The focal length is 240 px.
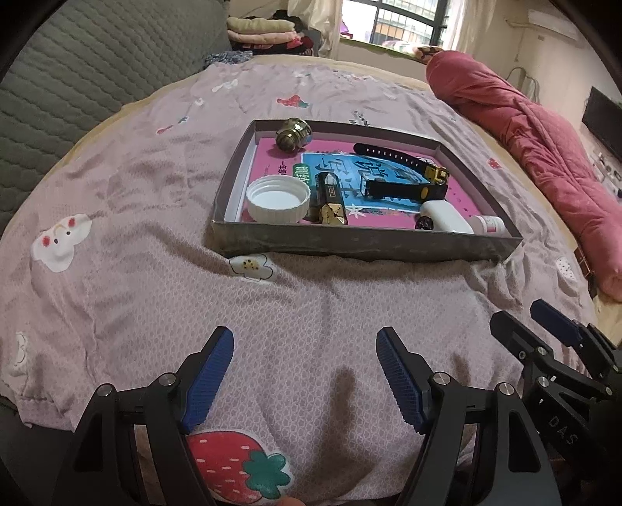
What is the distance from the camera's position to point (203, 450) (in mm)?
99

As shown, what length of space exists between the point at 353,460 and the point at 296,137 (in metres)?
0.314

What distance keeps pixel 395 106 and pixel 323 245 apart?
570 mm

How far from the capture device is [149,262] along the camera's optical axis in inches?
6.22

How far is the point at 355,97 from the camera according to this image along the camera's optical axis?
492 mm

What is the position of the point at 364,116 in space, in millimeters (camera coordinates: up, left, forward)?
(315, -120, 425)

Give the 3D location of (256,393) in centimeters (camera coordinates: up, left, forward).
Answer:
(-7.5, 3.0, 12.5)

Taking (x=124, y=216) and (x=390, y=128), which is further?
(x=390, y=128)

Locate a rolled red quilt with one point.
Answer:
(544, 156)

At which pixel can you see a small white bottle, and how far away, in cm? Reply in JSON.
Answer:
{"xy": [490, 225], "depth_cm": 19.1}

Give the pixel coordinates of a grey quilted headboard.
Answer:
(78, 78)

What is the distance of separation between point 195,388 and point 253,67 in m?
1.008

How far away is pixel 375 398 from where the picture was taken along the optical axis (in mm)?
129

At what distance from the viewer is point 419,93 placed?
70.1 centimetres

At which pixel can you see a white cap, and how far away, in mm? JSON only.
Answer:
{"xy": [278, 199], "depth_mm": 180}

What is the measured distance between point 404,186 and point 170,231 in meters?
0.219

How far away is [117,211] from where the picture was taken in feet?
0.645

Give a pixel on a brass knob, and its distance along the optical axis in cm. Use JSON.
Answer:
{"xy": [294, 134], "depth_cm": 25.8}

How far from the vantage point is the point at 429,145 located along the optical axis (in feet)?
1.056

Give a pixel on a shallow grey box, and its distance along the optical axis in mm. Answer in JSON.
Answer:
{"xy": [362, 241], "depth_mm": 172}

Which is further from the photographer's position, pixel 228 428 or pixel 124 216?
pixel 124 216

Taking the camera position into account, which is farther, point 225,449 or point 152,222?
point 152,222

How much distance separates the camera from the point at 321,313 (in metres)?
0.166
